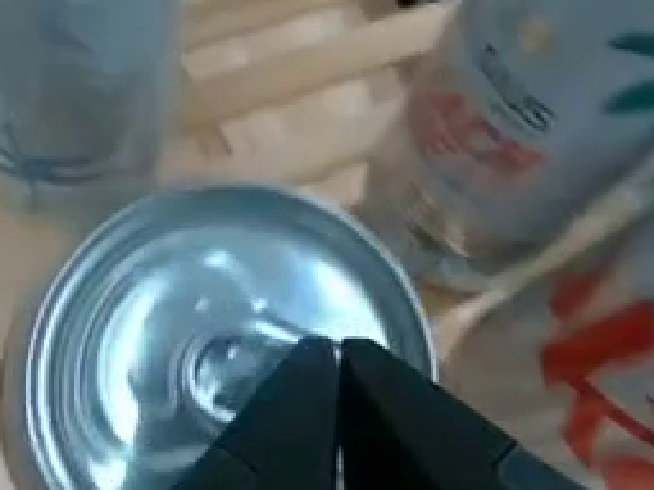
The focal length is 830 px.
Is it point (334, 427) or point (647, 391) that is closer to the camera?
point (334, 427)

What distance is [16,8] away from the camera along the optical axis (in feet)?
0.42

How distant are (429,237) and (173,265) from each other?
11.2 cm

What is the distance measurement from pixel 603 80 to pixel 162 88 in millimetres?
95

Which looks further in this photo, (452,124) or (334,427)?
(452,124)

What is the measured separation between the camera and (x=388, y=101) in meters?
0.27

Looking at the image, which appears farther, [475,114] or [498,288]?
[498,288]

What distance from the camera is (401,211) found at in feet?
0.74

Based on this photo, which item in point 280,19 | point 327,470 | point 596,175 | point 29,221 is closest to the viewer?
point 327,470

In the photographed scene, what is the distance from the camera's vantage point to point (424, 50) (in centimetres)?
27.4

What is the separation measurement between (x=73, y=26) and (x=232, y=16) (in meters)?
0.13

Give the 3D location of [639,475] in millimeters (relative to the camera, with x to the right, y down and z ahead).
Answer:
(55, 41, 151)

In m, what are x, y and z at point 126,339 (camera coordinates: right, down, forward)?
(-0.028, 0.013, 0.116)

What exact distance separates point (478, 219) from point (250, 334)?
9.3cm

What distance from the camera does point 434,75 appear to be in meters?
0.19

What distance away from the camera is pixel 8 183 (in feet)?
0.67

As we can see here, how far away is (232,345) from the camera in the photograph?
119mm

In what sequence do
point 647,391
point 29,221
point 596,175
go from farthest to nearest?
1. point 29,221
2. point 596,175
3. point 647,391

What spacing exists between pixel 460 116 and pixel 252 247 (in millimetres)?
71

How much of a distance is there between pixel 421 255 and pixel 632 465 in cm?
9.3

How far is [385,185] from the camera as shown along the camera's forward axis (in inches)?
9.06

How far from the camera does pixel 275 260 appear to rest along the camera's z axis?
0.407 feet

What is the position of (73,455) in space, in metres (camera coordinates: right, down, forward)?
(-0.034, 0.028, 0.110)
